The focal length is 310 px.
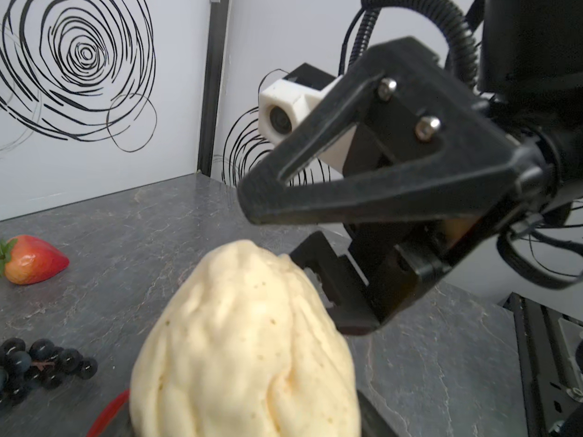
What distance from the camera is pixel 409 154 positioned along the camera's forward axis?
0.114 meters

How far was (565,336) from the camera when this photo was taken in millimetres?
524

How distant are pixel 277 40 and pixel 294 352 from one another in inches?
29.19

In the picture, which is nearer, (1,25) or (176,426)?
(176,426)

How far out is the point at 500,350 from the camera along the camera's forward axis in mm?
467

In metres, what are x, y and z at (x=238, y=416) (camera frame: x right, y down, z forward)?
(-0.012, 0.041, 0.067)

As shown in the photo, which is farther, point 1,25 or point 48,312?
point 1,25

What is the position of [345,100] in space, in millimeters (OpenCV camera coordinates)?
(18, -39, 115)

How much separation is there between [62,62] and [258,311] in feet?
2.049

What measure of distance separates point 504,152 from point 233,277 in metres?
0.082

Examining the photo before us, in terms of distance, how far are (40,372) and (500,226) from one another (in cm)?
34.8

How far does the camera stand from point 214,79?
0.778m

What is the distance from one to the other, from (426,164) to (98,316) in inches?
14.85

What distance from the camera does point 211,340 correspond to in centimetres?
7.6

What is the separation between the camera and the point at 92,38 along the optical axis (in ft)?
1.704

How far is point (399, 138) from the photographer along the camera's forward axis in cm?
11.6

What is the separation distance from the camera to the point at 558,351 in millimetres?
489

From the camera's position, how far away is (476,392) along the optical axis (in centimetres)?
38.8

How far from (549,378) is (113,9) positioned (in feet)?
2.754

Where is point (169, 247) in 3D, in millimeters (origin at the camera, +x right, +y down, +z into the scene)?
(-200, 45, 488)

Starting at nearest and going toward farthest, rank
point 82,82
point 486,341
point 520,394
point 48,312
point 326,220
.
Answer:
point 326,220 → point 48,312 → point 520,394 → point 486,341 → point 82,82

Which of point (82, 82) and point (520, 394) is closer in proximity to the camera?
point (520, 394)

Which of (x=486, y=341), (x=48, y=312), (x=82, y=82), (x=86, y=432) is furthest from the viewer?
(x=82, y=82)
